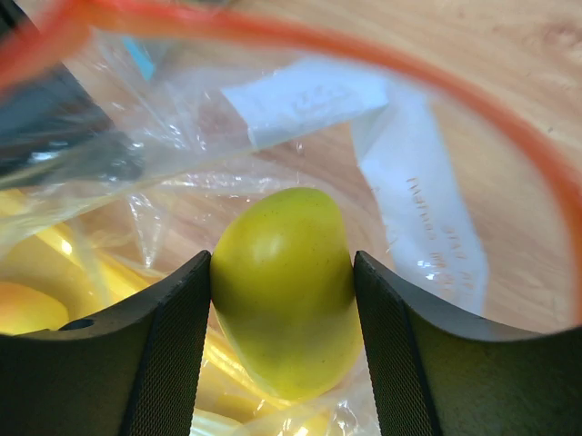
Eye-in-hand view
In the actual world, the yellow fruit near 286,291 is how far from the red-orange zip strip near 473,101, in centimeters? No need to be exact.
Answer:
Just about 25 centimeters.
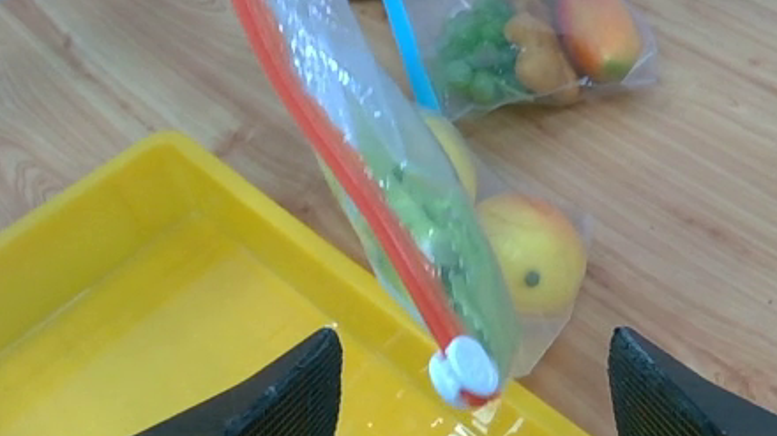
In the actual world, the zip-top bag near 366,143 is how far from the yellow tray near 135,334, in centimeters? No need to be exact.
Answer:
Just about 26 centimeters.
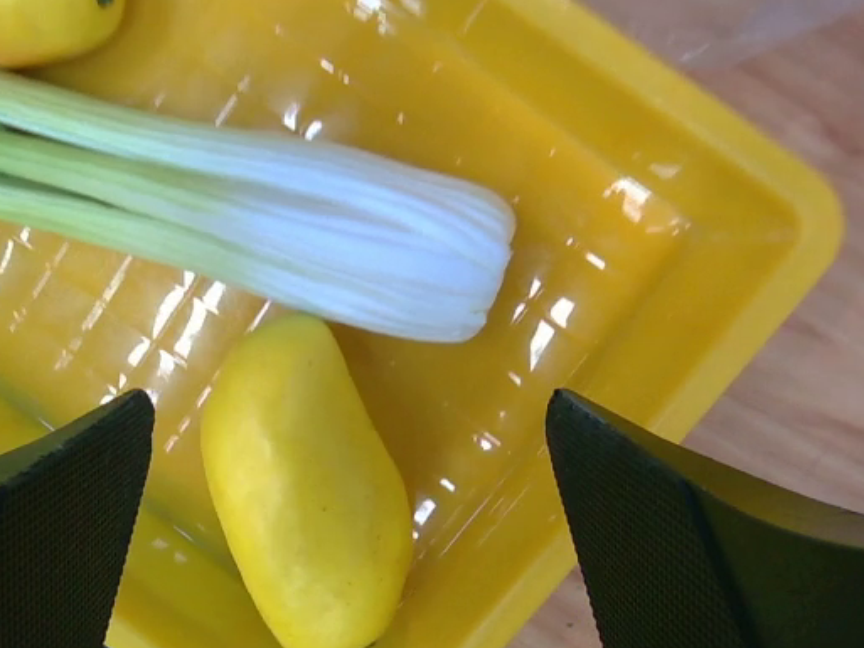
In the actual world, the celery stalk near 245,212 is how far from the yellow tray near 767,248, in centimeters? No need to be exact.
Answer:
Just about 16 centimeters.
